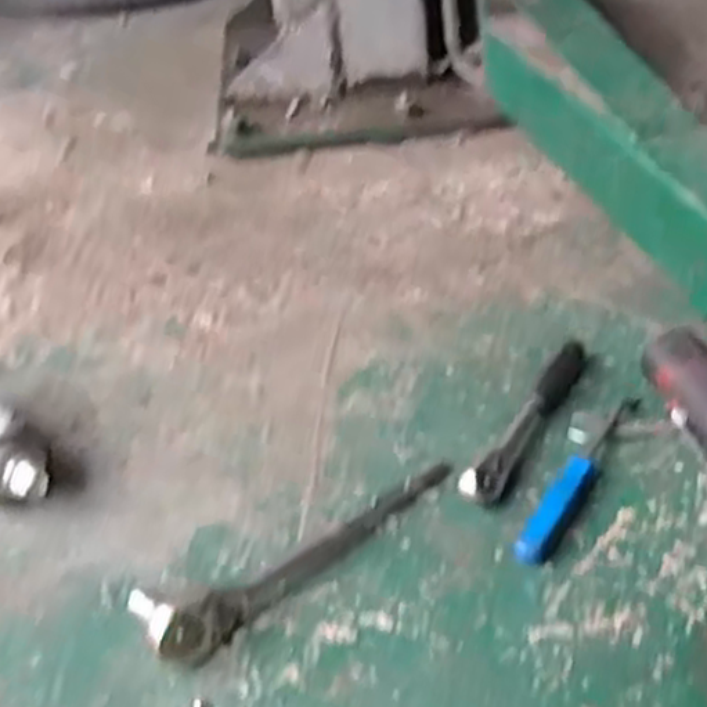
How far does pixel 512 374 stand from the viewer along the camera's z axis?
0.88 meters

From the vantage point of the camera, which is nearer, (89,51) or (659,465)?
(659,465)

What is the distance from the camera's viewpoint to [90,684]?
0.67 metres

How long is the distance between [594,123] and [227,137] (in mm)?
470

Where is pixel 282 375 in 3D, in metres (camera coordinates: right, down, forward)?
(-0.057, 0.019, 0.902)

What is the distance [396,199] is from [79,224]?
339 millimetres

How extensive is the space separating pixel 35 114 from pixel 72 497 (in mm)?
743

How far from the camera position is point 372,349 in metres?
0.92

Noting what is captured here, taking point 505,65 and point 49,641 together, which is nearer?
point 49,641

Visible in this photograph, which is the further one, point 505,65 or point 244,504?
point 505,65

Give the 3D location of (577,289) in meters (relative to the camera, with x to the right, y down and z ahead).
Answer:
(0.207, -0.059, 0.964)

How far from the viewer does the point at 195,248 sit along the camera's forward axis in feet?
3.61

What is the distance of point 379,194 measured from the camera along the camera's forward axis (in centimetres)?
115.5

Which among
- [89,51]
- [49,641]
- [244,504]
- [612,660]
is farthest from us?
[89,51]

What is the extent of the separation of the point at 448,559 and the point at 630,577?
123mm

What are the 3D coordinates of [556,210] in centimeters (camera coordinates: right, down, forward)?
(21.3, -14.9, 109.3)

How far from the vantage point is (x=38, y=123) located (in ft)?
4.57

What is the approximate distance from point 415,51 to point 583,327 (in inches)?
20.63

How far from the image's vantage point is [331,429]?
2.805ft

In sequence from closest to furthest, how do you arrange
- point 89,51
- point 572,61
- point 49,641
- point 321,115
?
point 49,641
point 572,61
point 321,115
point 89,51

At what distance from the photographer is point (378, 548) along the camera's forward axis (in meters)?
0.74

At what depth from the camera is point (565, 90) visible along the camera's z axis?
1004mm

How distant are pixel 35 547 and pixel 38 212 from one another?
20.93 inches
